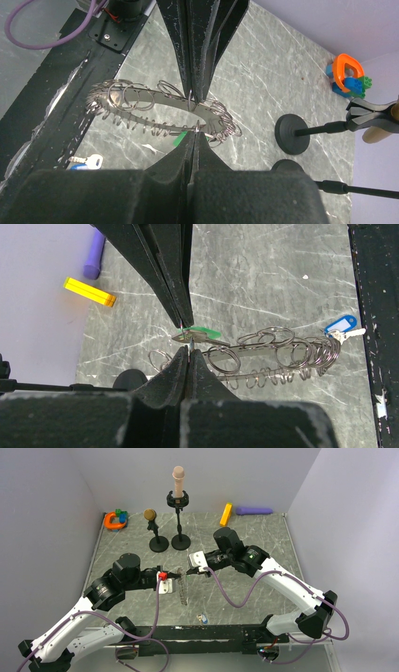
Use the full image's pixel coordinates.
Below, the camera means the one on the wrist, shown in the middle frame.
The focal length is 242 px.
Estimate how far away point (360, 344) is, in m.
0.352
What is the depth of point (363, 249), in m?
0.384
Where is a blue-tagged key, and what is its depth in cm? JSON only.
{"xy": [341, 325], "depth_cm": 37.2}
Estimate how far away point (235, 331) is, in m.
0.466
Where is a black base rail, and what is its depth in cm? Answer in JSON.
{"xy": [379, 301], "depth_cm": 35.4}
